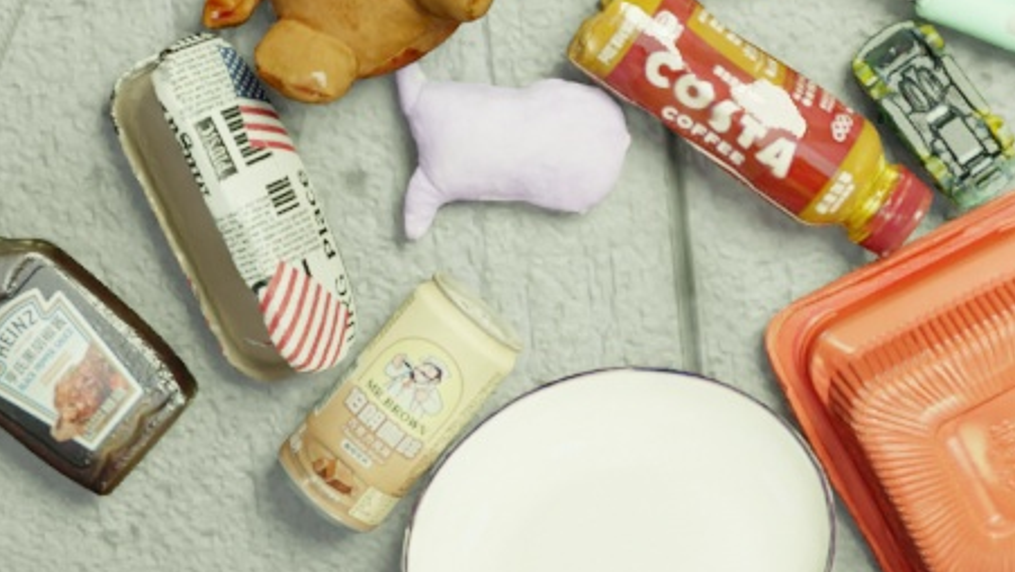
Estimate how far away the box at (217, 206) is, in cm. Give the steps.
Opposite edges: (164, 48), (318, 371)
Real size ≈ 16.1 cm
Apparent size = √((318 - 164)² + (371 - 48)²) = 358 px
Focal length ≈ 2070 px
Distance from the camera = focal length × real size / apparent size = 2070 × 16.1 / 358 = 93.1 cm
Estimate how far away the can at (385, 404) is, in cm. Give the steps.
Opposite edges: (483, 310), (311, 503)
Real size ≈ 11.9 cm
Apparent size = √((483 - 311)² + (503 - 310)²) = 259 px
Distance from the camera = focal length × real size / apparent size = 2070 × 11.9 / 259 = 95.1 cm
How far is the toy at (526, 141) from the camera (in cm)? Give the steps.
Opposite edges: (411, 140), (631, 140)
Real size ≈ 10.1 cm
Apparent size = 631 - 411 = 220 px
Distance from the camera = focal length × real size / apparent size = 2070 × 10.1 / 220 = 95.0 cm
